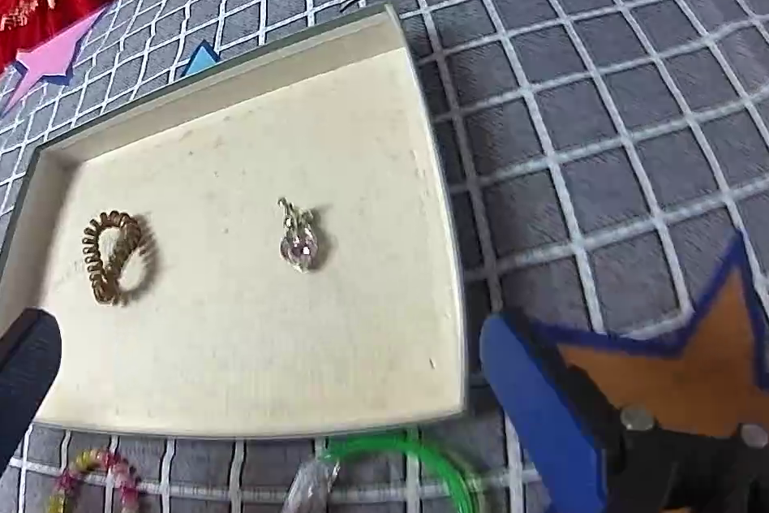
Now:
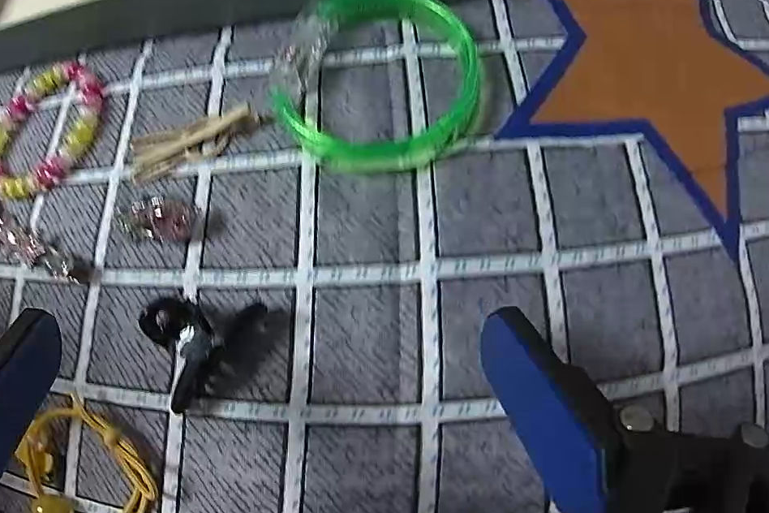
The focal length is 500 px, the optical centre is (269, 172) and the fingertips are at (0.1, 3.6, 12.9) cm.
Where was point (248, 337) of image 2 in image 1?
out of view
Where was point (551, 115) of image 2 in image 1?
out of view
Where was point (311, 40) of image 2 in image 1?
[314, 490]
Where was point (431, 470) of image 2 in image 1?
out of view
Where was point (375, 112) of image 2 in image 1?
out of view
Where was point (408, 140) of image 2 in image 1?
out of view
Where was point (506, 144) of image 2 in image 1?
out of view
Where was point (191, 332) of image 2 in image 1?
out of view
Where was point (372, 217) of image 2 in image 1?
out of view
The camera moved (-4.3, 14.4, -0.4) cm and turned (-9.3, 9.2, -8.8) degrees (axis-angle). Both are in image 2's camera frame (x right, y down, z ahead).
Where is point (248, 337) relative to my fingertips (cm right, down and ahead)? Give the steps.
Match in image 1: out of view, so can't triangulate
Depth ≈ 15.0 cm
Right of the camera ≈ -0.6 cm
Down from the camera ≈ 5.1 cm
From the fingertips = (right, down, depth) − fingertips = (-0.6, 5.1, 15.0) − (0.1, 3.6, 12.9) = (-0.7, 1.5, 2.1) cm
Between the fingers? no
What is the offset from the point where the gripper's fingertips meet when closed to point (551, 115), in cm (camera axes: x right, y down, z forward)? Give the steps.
Match in image 1: out of view, so can't triangulate
Depth ≈ 15.4 cm
Right of the camera ≈ 9.9 cm
Down from the camera ≈ -2.0 cm
From the fingertips = (right, down, depth) − fingertips = (9.9, -2.0, 15.4) − (0.1, 3.6, 12.9) = (9.8, -5.6, 2.5) cm
Between the fingers? no
